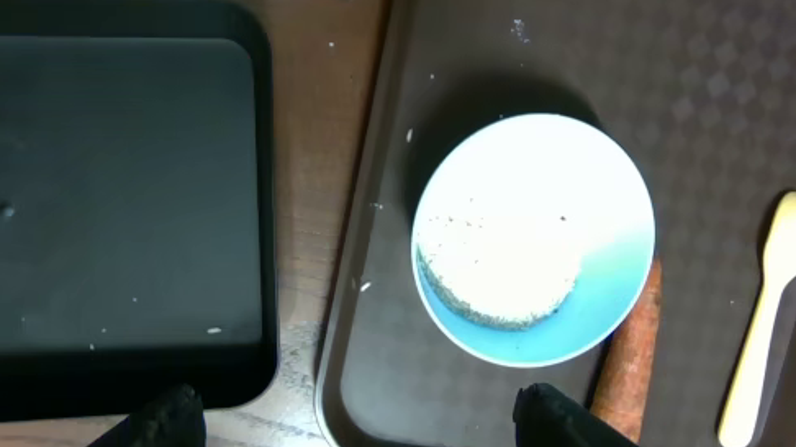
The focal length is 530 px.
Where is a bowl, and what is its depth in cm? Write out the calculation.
Location: (616, 239)
Edge pixels: (533, 113), (533, 365)
Apparent size = 365 - 113 = 252 px
Real size ≈ 12.1 cm
Depth = focal length × real size / apparent size = 530 × 12.1 / 252 = 25.4 cm
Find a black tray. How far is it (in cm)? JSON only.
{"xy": [41, 174], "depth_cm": 26.2}
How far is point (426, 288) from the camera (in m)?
0.260
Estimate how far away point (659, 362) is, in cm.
31.5
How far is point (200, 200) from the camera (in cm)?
27.2
